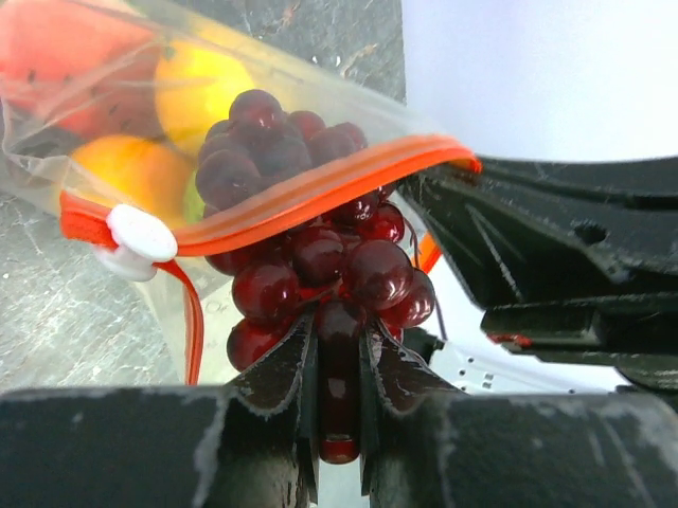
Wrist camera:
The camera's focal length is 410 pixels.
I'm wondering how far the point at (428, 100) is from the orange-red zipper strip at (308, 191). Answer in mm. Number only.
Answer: 619
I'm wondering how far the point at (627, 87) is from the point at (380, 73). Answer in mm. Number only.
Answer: 328
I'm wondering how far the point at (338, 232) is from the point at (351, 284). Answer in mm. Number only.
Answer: 20
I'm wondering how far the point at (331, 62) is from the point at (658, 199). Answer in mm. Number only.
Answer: 434
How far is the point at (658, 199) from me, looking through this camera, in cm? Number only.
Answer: 13.2
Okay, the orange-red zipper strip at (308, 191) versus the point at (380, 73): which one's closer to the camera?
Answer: orange-red zipper strip at (308, 191)
